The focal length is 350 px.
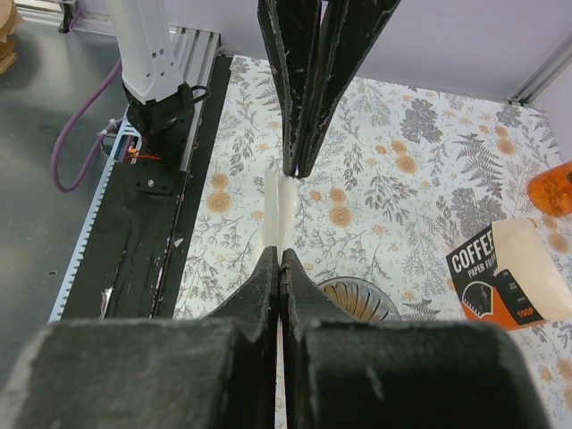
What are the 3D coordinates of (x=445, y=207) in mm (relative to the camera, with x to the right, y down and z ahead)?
(289, -14, 625)

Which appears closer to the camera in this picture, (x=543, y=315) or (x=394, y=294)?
(x=543, y=315)

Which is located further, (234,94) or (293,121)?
(234,94)

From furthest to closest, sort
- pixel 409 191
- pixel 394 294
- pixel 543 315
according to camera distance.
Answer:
pixel 409 191, pixel 394 294, pixel 543 315

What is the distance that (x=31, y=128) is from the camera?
0.579 m

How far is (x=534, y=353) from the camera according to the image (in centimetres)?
52.4

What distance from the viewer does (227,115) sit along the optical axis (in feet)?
2.142

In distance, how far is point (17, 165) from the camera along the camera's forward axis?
0.544m

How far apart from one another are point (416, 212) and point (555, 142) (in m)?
0.404

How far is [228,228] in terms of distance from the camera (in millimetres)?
550

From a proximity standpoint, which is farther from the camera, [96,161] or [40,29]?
[40,29]

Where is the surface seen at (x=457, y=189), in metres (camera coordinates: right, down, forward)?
(0.321, -0.050, 0.648)

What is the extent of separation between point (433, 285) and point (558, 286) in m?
0.159

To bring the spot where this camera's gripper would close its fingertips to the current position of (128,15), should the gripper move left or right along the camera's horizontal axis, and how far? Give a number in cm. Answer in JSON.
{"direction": "left", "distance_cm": 16.0}

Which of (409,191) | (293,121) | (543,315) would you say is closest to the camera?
(293,121)

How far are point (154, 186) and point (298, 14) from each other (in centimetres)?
49.1

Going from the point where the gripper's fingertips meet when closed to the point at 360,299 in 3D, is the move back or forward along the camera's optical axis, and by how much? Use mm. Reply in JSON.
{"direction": "forward", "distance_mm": 225}

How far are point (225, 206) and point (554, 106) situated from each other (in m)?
0.749

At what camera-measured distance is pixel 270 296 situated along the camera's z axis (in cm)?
9.5

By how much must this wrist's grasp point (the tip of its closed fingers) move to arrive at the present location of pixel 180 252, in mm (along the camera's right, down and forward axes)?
(-155, 38, 376)

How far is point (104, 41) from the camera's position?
2.278ft

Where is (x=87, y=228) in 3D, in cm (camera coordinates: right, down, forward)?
(-29.2, 1.9, 51.5)

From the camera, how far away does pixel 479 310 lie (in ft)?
1.656

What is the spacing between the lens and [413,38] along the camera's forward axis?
732mm

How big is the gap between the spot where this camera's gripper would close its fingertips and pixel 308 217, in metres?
0.431

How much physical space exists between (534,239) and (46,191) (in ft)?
2.314

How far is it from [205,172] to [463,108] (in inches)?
22.36
